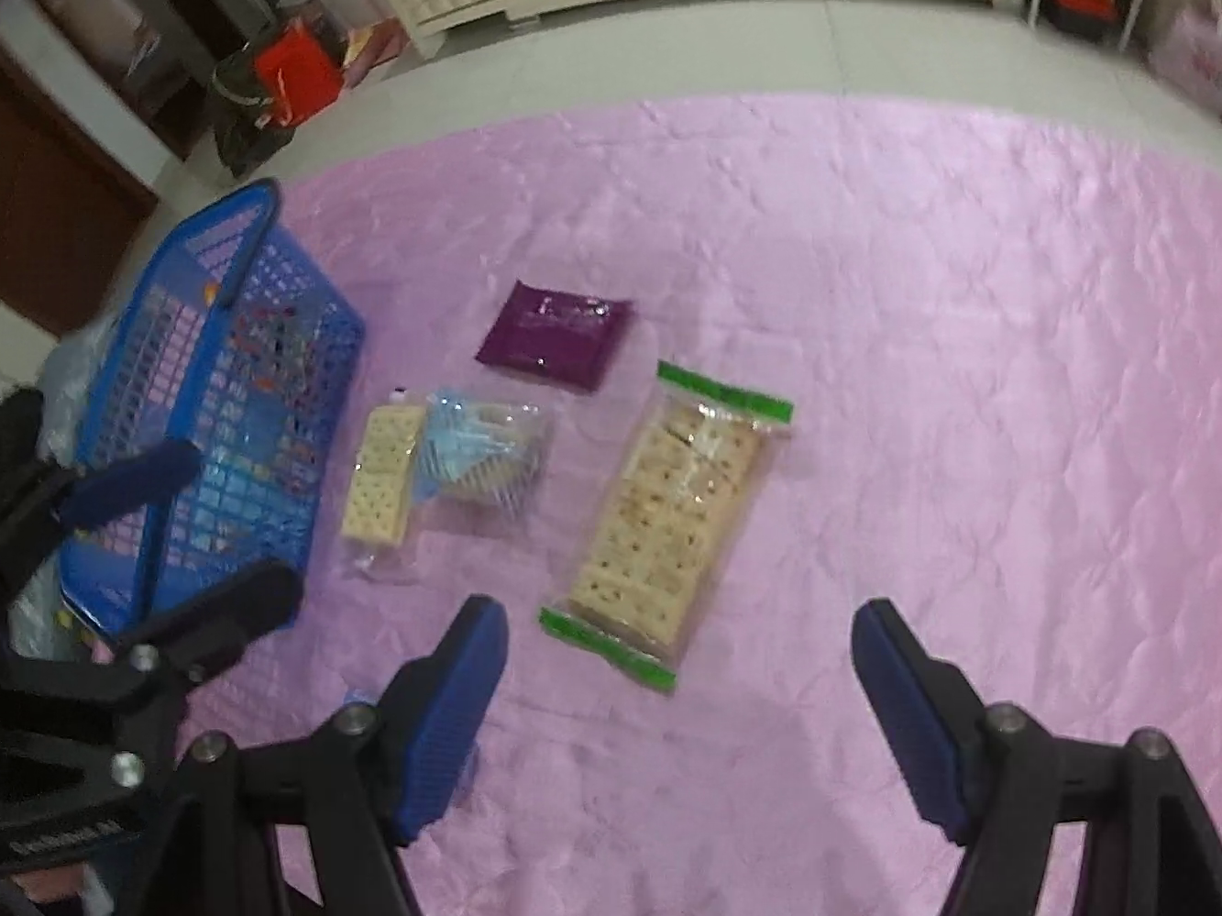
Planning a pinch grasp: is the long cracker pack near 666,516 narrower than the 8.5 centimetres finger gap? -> Yes.
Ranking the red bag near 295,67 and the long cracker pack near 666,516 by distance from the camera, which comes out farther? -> The red bag.
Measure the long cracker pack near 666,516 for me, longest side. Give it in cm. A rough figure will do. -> 11 centimetres.
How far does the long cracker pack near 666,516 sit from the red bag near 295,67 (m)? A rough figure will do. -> 1.87 metres.
